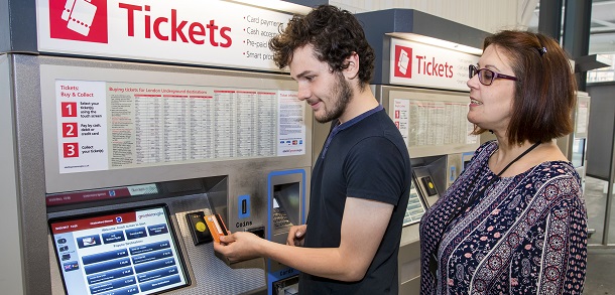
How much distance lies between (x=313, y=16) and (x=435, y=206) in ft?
2.43

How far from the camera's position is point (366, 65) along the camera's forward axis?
150cm

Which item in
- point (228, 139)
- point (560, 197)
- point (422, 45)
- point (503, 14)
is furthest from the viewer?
point (503, 14)

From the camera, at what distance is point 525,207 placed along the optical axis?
4.00 ft

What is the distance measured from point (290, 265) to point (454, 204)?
552 millimetres

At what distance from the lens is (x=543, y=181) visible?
1.21m

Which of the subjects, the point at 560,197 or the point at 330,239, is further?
the point at 330,239

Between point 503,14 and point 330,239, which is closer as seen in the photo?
point 330,239

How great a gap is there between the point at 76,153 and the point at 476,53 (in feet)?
7.78

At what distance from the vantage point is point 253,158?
1731mm

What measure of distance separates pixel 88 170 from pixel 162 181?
0.80 feet

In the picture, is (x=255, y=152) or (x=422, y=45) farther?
(x=422, y=45)

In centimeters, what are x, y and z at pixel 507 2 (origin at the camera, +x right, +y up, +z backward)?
(206, 150, -479)

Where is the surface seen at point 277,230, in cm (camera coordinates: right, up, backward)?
(-12, -33, -188)

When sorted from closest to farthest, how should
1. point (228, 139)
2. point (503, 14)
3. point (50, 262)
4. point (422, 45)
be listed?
point (50, 262)
point (228, 139)
point (422, 45)
point (503, 14)

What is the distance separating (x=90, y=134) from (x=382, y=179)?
0.85 m

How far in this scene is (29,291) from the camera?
4.21ft

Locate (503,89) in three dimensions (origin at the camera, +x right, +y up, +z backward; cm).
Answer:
(55, 17, -131)

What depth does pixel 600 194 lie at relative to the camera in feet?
25.5

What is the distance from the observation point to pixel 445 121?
8.95ft

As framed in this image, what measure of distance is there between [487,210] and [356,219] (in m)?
0.37

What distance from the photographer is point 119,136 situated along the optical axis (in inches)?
55.5

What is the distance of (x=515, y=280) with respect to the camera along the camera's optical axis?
1215mm
